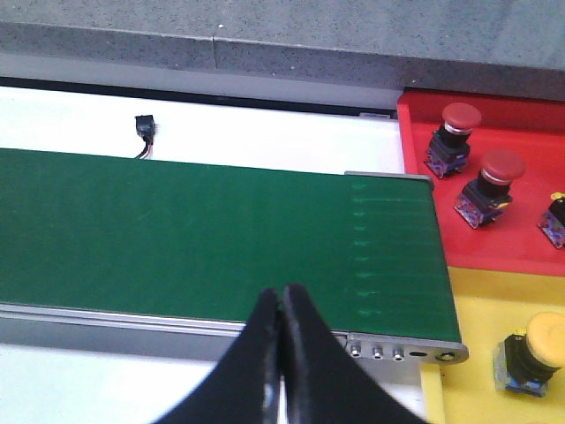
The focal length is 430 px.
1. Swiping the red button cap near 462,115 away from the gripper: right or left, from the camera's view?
right
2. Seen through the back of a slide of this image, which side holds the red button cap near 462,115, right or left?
left
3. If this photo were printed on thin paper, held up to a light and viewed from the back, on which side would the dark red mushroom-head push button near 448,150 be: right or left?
left
